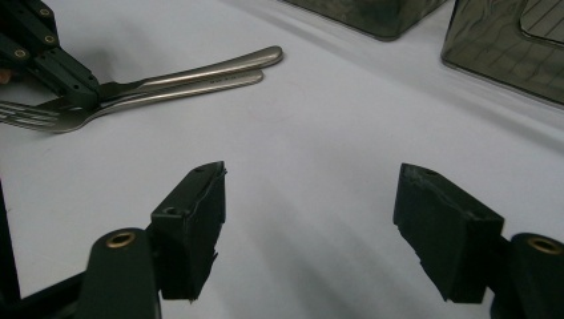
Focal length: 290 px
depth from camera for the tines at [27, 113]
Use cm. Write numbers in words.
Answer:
twenty-two centimetres
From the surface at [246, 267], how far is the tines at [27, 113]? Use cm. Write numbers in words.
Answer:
twenty-two centimetres
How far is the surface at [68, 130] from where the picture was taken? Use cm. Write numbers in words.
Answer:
twenty-one centimetres
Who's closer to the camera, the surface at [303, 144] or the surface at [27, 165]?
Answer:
the surface at [303, 144]
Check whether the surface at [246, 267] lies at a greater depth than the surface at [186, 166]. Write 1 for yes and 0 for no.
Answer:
0
